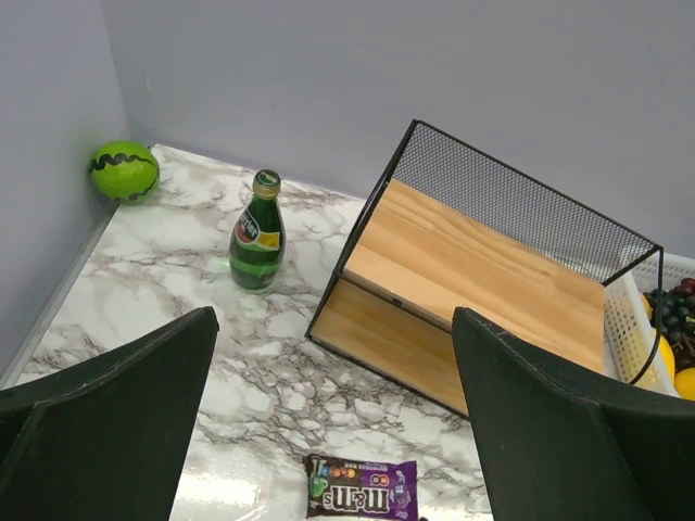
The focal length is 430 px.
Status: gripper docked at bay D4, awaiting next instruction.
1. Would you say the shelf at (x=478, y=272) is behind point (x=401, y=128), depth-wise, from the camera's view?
No.
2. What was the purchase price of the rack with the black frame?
The photo cannot show its price.
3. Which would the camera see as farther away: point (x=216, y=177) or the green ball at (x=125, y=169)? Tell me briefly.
Looks like point (x=216, y=177).
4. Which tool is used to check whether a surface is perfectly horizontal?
A spirit level.
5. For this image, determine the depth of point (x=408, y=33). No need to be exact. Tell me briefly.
Approximately 48 centimeters.
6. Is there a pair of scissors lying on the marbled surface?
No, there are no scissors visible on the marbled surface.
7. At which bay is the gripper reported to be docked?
Bay D4.
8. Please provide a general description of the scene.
A marbled white and grey surface stands against plain grey walls, holding a green ball, a green glass bottle, a candy packet and a wooden rack with a black metal frame. A white basket containing fruit-like items is partly visible at the right. Two dark gripper fingers extend into the view from the lower edge.
